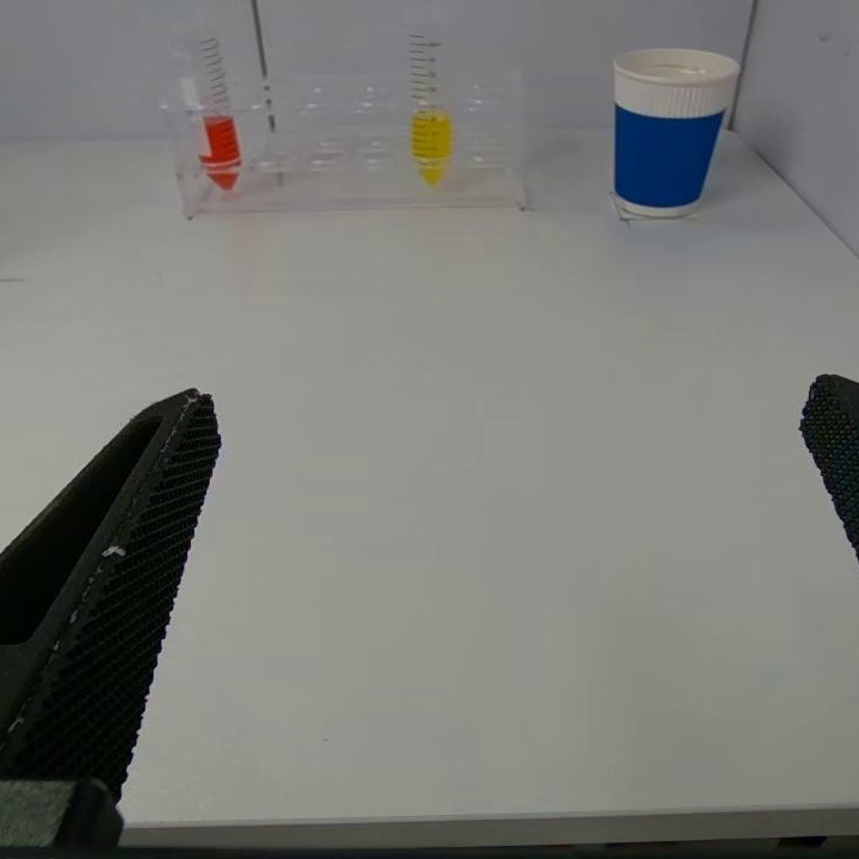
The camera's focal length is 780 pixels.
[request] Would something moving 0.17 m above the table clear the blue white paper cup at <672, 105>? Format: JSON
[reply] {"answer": true}
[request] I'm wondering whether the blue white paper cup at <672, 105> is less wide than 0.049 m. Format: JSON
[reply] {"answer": false}
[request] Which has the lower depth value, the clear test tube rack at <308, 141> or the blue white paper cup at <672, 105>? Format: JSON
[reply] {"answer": "blue white paper cup"}
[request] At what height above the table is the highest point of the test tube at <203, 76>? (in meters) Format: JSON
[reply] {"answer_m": 0.099}
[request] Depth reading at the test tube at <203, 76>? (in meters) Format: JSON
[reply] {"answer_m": 0.497}
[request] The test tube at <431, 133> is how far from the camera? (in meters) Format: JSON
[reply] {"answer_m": 0.514}
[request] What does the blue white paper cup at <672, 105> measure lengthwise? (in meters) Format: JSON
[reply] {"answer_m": 0.107}
